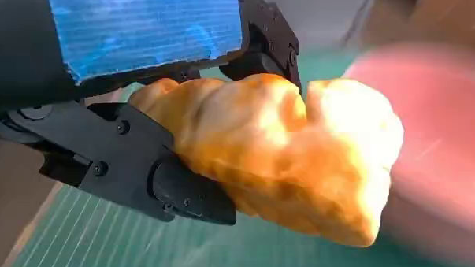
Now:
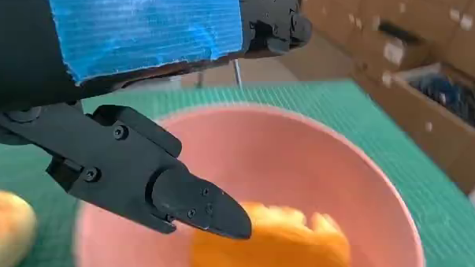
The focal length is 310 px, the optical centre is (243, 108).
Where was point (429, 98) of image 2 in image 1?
out of view
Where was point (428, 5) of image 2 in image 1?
out of view
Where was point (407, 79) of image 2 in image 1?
out of view
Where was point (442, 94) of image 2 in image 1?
out of view
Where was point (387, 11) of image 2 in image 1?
out of view
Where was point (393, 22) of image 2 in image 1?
out of view
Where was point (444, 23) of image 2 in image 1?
out of view
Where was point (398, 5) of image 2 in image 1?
out of view
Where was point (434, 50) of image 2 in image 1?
out of view
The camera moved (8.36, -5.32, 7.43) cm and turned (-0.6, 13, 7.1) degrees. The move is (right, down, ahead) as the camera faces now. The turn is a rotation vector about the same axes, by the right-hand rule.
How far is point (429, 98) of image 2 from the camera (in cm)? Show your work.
Match in image 1: out of view, so can't triangulate
Depth by eye ~ 143.6 cm
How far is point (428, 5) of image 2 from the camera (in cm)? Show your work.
Match in image 1: out of view, so can't triangulate
Depth by eye ~ 161.4 cm
